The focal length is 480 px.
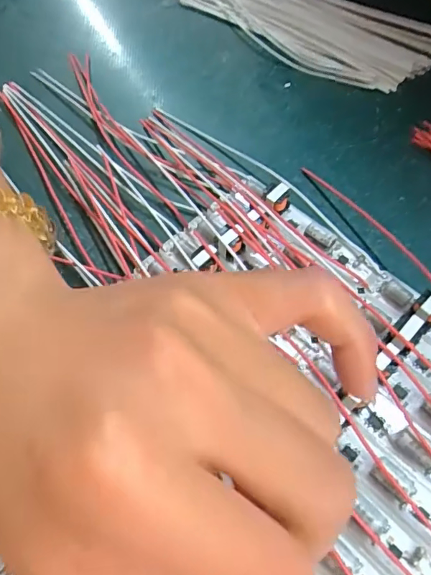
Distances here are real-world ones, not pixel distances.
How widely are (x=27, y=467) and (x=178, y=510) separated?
0.096 ft

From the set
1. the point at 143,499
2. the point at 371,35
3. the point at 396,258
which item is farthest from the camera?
the point at 371,35

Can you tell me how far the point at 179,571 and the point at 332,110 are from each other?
0.716 ft

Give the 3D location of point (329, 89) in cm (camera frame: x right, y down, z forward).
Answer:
(5.9, -10.4, 24.9)

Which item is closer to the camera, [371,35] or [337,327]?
[337,327]

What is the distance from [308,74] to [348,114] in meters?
0.036

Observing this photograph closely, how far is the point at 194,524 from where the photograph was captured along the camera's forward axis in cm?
8.6

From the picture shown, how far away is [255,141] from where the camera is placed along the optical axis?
235mm

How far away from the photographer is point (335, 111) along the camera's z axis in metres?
0.242

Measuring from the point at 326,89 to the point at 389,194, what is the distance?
0.070 m

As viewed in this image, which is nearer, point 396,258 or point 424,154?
point 396,258

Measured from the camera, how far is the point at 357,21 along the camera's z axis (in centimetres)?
26.9

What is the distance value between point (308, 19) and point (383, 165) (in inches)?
4.27

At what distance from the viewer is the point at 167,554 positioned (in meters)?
0.088

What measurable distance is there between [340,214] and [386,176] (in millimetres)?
33

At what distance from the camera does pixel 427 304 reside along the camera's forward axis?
0.598 feet

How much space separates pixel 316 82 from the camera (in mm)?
253

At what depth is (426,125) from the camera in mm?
232

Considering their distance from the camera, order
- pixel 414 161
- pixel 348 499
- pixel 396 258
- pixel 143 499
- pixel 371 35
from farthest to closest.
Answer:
pixel 371 35 → pixel 414 161 → pixel 396 258 → pixel 348 499 → pixel 143 499

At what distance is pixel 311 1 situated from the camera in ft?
0.911

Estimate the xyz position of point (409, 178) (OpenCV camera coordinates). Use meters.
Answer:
(0.091, -0.052, 0.228)

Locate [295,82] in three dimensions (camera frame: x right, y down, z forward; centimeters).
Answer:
(4.2, -10.9, 25.3)
